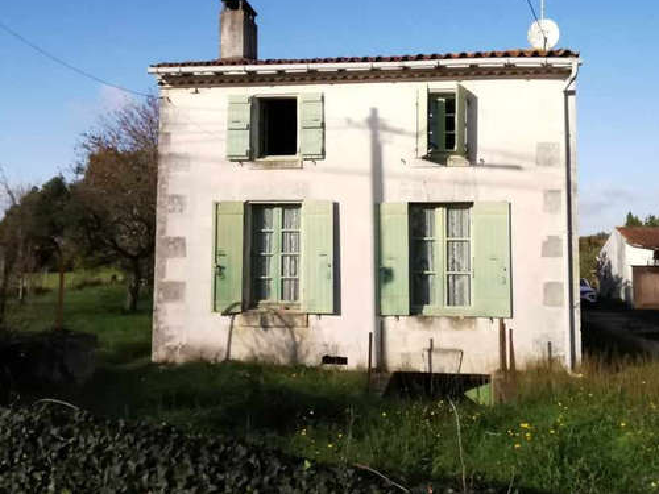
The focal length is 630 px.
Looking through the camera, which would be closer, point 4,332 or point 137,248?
point 4,332

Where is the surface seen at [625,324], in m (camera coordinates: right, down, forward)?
(8.51, 2.17, 18.09)

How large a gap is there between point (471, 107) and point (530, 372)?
4.00m

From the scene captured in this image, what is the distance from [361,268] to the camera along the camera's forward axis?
32.4 feet

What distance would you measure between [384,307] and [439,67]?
377 cm

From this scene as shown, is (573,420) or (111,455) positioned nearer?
(111,455)

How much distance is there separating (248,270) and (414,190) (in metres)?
2.96

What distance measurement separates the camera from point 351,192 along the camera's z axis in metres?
9.90

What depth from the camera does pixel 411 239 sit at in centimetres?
985

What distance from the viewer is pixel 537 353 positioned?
30.7ft

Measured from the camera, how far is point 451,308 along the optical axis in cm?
976

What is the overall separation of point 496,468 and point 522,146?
219 inches

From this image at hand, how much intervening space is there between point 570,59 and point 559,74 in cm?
27

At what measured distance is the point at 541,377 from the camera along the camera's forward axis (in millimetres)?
8509

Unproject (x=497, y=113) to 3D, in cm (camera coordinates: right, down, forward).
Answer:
(260, -207, 952)

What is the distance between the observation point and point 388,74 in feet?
31.9

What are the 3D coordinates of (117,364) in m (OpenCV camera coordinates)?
(-3.45, 1.88, 10.79)

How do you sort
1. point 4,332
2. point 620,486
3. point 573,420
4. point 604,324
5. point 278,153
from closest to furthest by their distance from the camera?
point 620,486 → point 573,420 → point 4,332 → point 278,153 → point 604,324

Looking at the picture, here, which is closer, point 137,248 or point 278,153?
point 278,153

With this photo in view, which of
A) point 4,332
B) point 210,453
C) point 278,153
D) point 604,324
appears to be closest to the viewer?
point 210,453

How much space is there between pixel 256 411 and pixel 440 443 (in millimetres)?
2258

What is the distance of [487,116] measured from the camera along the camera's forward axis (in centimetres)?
955

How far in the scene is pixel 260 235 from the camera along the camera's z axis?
410 inches
